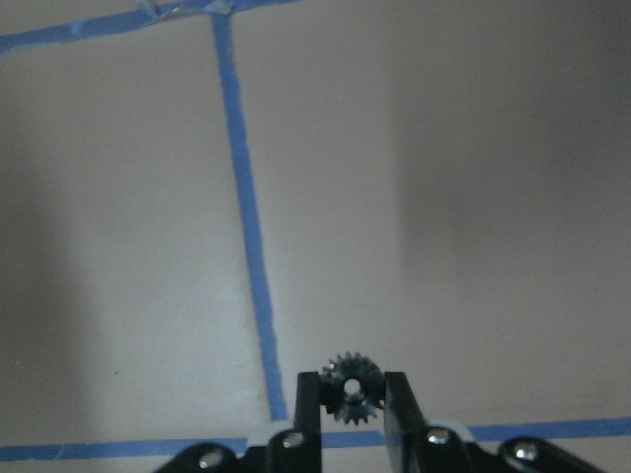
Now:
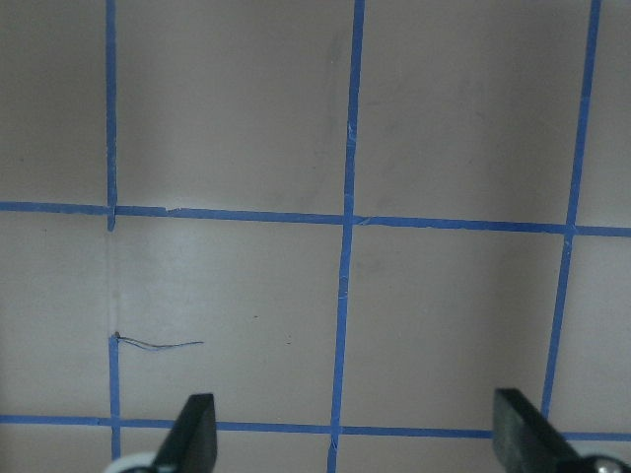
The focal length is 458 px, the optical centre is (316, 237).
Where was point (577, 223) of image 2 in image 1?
out of view
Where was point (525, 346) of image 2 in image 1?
out of view
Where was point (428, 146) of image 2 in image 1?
out of view
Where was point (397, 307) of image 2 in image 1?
out of view
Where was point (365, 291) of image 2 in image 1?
out of view
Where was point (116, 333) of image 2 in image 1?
out of view
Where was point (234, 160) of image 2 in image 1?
[495, 329]
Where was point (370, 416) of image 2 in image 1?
out of view
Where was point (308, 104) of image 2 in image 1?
out of view
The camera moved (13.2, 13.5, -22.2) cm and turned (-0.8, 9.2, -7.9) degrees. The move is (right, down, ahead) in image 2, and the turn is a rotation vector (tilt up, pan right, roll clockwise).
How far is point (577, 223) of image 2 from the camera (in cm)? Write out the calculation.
Same point in image 1: out of view, so can't triangulate
Depth ~ 49.1 cm
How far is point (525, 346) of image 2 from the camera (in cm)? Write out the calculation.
Same point in image 1: out of view, so can't triangulate
Depth ~ 51.3 cm
